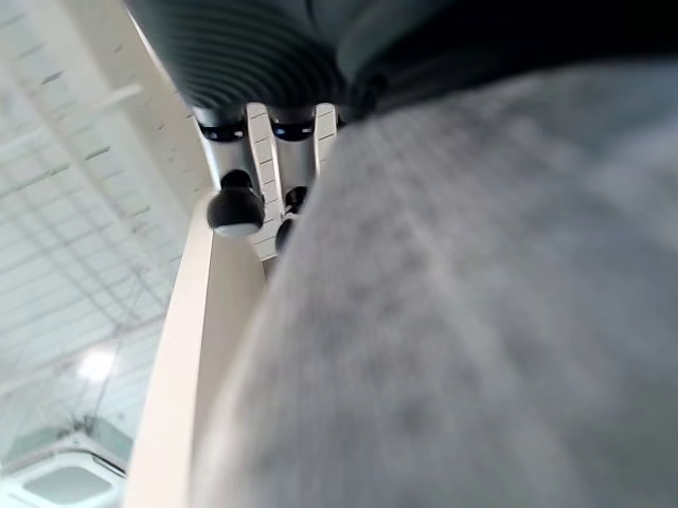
Query: Does the point at 647,96 lie beyond 2 cm of the camera? True or false?
Result: True.
Query: How far away does the point at 538,130 sit from the point where this was shot?
Result: Approx. 4.9 cm.
Query: How far from the camera would you say the point at 647,100 is?
Result: Approx. 4.1 cm.
